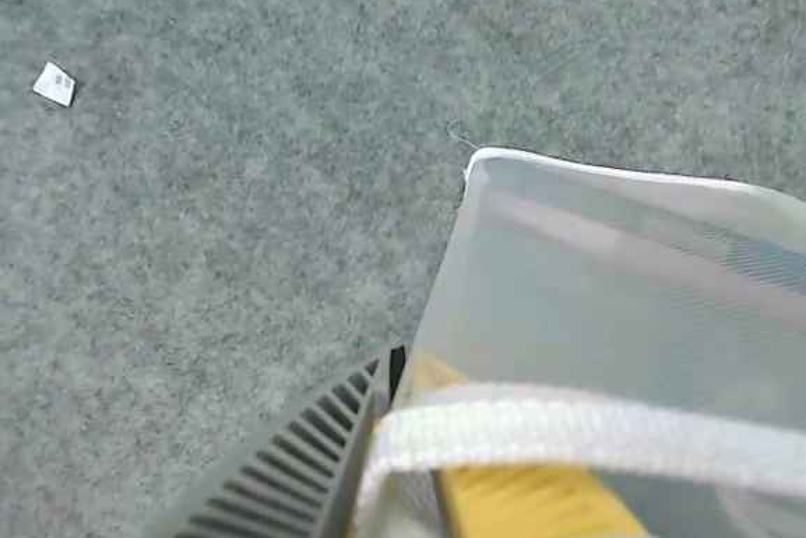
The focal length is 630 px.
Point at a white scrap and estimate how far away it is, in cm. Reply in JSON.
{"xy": [55, 84], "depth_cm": 24.4}
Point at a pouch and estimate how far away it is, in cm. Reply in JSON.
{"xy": [615, 277], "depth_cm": 19.4}
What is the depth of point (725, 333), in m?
0.194
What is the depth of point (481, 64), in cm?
26.3
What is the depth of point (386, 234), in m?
0.266
